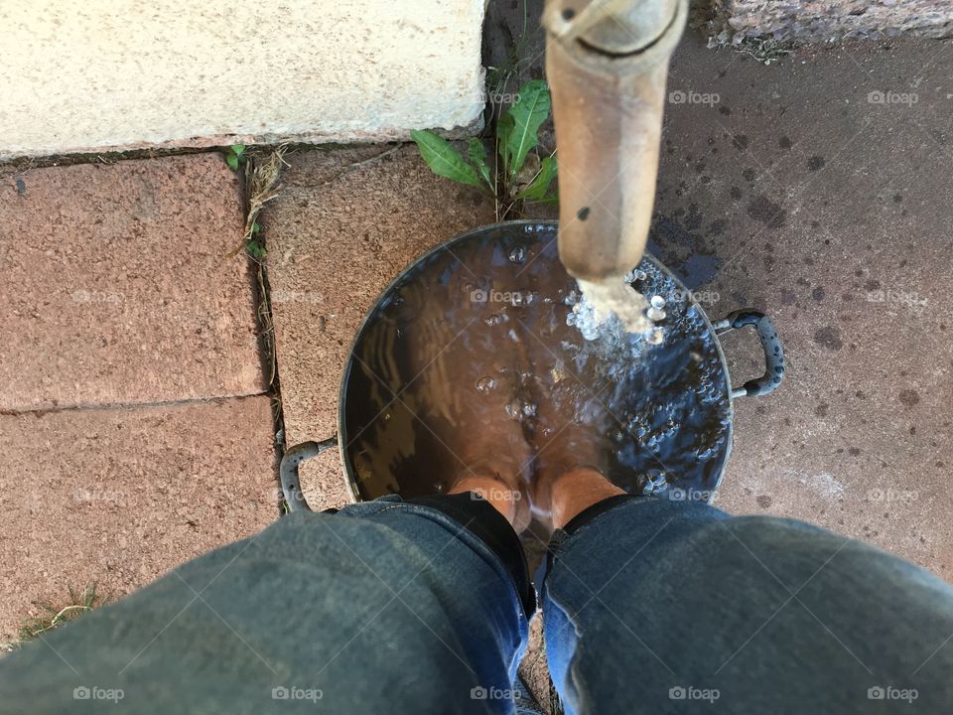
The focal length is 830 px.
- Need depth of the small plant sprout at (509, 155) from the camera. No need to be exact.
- 0.88 m.
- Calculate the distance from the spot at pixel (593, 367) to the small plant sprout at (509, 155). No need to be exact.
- 0.24 m.
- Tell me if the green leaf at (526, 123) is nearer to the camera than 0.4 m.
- No.
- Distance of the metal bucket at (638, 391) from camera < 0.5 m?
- No.
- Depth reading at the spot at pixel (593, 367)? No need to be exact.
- 0.86 m.
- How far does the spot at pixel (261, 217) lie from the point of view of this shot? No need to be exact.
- 0.94 m.
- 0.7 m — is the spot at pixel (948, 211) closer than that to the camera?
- No.
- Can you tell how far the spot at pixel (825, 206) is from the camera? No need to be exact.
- 0.92 m.
